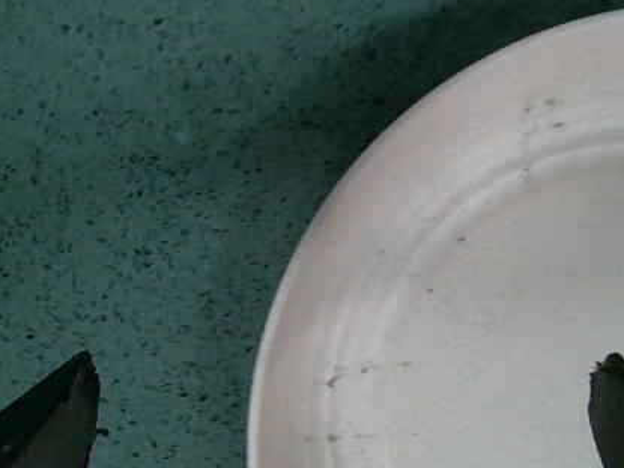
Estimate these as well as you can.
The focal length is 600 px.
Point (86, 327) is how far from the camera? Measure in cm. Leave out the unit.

18.5

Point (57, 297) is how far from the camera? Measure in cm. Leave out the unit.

18.5

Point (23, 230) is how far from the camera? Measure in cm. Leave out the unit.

18.6

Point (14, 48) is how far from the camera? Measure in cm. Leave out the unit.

18.7

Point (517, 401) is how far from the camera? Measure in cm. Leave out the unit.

18.1

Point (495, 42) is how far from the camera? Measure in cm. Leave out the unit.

18.6

